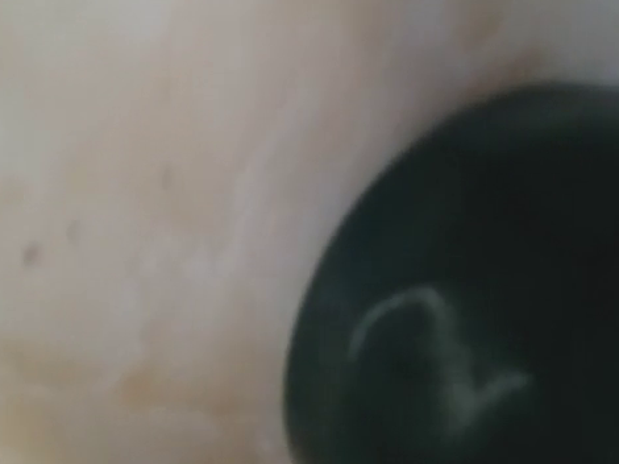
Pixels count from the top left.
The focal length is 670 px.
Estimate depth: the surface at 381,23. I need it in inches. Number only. 3.2
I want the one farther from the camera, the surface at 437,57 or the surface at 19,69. surface at 437,57
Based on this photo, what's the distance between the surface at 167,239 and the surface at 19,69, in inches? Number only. 1.0
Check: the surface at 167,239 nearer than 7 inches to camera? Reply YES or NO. YES
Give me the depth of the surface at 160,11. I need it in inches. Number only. 2.7
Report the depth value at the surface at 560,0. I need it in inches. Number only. 3.7
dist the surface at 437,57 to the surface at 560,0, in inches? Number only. 1.0
